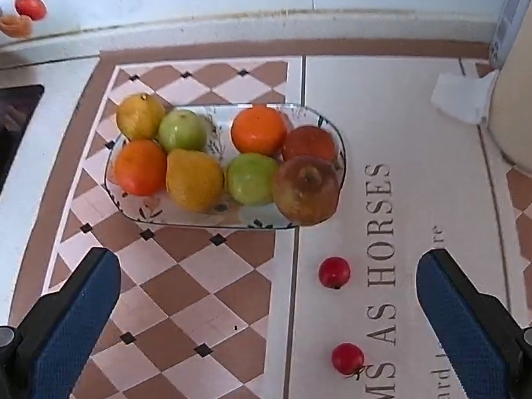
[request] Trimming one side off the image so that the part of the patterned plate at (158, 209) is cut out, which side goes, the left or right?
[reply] Left.
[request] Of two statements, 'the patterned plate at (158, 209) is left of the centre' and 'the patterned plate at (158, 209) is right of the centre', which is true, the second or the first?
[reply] The first.
